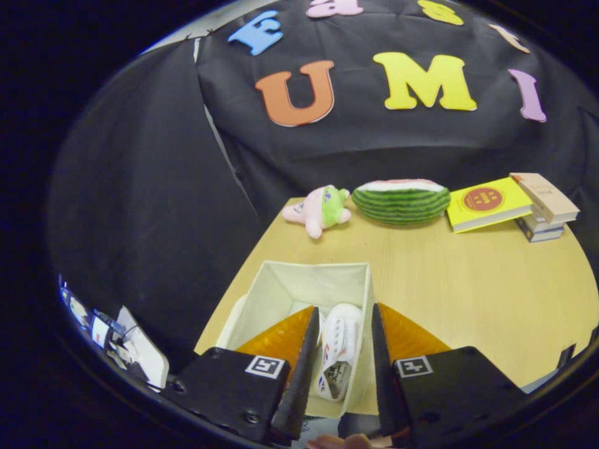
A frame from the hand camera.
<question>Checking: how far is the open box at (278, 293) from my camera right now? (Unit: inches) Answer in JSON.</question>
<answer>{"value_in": 14.8}</answer>
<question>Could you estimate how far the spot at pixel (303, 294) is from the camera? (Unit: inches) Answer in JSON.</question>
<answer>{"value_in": 15.4}</answer>
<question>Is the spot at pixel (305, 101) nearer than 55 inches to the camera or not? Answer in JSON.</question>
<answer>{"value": true}</answer>
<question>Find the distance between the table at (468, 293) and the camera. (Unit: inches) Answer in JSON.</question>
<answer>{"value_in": 11.5}</answer>
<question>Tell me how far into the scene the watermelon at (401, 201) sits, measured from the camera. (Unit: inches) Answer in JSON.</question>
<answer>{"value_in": 19.5}</answer>
